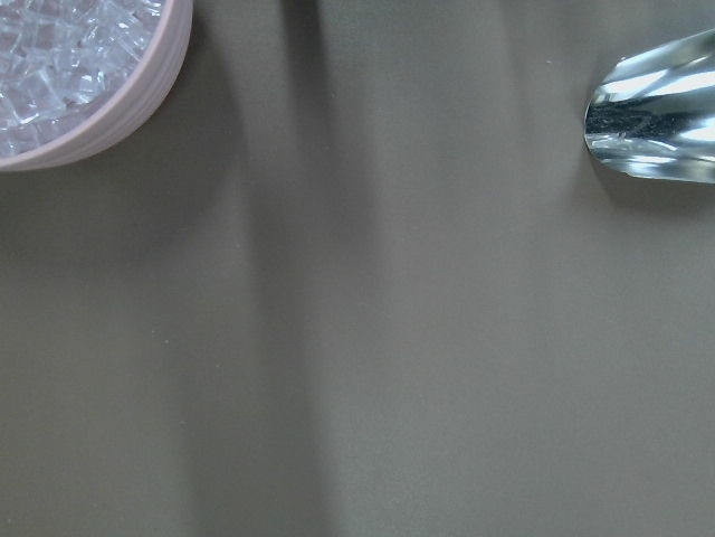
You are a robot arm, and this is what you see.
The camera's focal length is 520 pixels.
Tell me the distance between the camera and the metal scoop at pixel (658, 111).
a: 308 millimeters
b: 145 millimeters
a

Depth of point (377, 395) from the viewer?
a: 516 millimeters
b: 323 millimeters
b

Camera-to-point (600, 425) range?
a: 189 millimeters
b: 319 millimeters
b

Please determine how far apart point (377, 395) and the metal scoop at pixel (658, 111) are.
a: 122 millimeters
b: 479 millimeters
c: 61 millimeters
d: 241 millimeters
d

